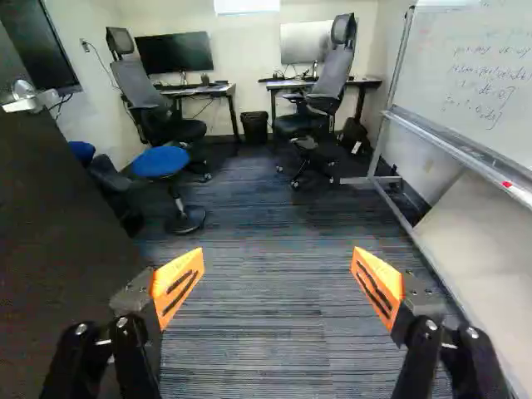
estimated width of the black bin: 0.30 m
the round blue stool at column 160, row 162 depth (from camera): 1.16 m
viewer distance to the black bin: 2.60 m
